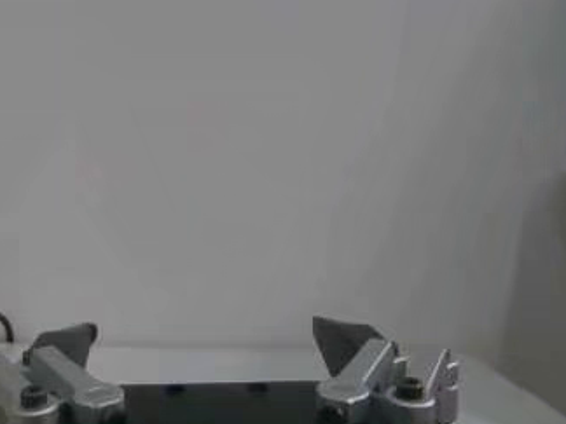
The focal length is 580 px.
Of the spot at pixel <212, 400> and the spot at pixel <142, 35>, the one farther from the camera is the spot at pixel <142, 35>.
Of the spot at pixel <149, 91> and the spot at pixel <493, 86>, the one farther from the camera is the spot at pixel <493, 86>.
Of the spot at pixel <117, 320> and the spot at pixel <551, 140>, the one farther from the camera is the spot at pixel <551, 140>.
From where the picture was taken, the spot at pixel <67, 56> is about 560 millimeters away.
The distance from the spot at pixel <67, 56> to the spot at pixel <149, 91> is 91 millimeters.
